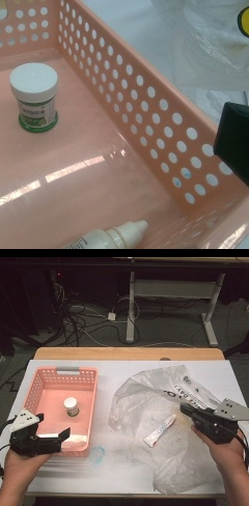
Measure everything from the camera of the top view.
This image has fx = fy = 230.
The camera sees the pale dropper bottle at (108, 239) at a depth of 14.5 centimetres.
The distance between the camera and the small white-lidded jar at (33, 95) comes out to 17.4 centimetres.
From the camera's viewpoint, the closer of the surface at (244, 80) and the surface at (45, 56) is the surface at (244, 80).
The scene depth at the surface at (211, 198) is 16.7 centimetres.
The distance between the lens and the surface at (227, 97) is 31.4 centimetres.
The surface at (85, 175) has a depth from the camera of 19.6 centimetres.
